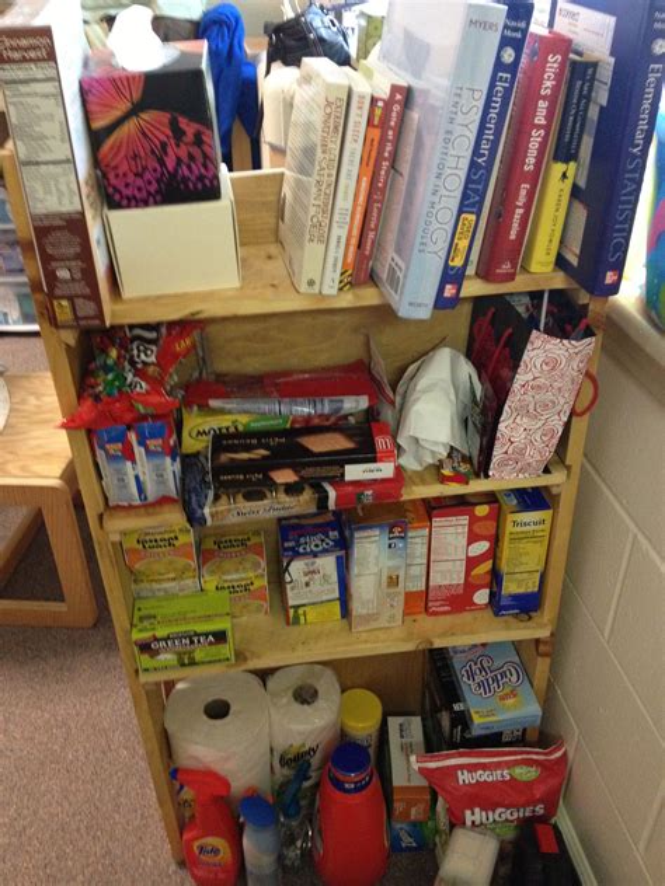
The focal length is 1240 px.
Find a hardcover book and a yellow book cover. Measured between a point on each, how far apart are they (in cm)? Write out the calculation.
Hardcover book: pixel (525, 152), depth ≈ 127.5 cm
Yellow book cover: pixel (559, 171), depth ≈ 129.8 cm
Offset in the image plane ≈ 4.2 cm
Depth offset = 129.8 − 127.5 = 2.3 cm
Total distance = √(offset in the image plane² + depth offset²) = √(4.2² + 2.3²) = 4.8 cm
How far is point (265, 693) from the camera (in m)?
1.826
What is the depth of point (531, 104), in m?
1.250
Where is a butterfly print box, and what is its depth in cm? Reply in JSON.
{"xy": [153, 129], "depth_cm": 126.0}
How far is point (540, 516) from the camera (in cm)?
156.7
